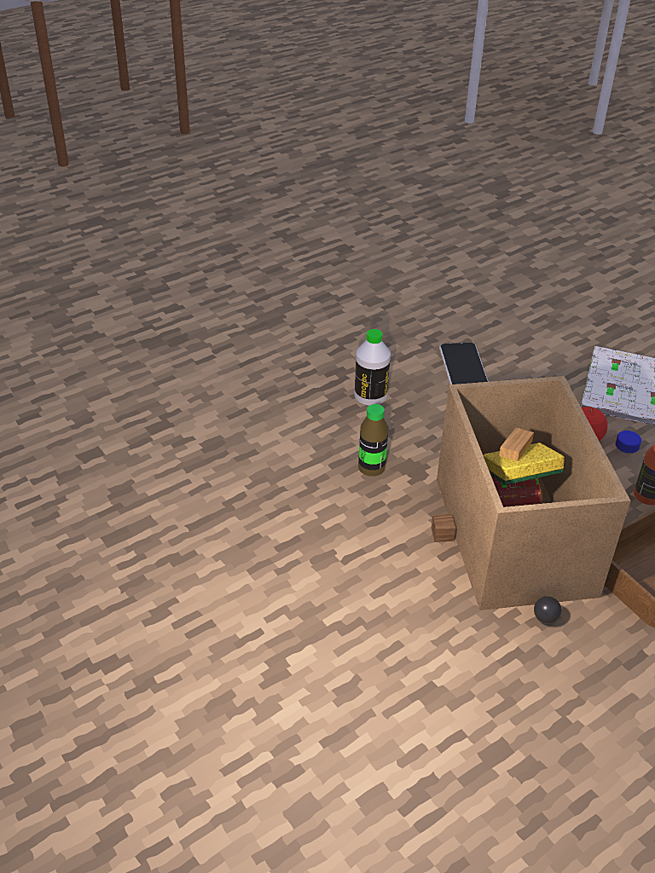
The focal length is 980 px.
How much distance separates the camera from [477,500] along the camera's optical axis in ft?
4.977

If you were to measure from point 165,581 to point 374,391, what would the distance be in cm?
57.8

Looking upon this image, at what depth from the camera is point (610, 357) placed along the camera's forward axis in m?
2.050

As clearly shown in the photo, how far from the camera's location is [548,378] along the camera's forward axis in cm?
165.3

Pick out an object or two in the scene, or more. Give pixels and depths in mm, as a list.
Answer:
- bottle (373, 442): 1729 mm
- phone (462, 363): 2031 mm

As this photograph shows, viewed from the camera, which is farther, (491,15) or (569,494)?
(491,15)

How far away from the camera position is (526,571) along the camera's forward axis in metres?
1.508

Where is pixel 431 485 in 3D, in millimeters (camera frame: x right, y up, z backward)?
(188, -88, -1768)

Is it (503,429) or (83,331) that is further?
(83,331)

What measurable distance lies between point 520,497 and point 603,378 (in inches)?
18.15

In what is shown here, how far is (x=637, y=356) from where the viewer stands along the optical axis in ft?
6.739

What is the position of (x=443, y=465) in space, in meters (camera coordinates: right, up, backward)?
(0.203, -0.051, -1.714)

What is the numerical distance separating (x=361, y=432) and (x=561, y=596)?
0.443 metres

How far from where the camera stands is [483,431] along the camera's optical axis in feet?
5.581

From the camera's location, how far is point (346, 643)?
4.931 feet

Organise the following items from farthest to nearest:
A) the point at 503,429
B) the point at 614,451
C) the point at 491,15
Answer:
1. the point at 491,15
2. the point at 614,451
3. the point at 503,429

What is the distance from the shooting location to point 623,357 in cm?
205.1

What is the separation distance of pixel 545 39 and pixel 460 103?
685mm
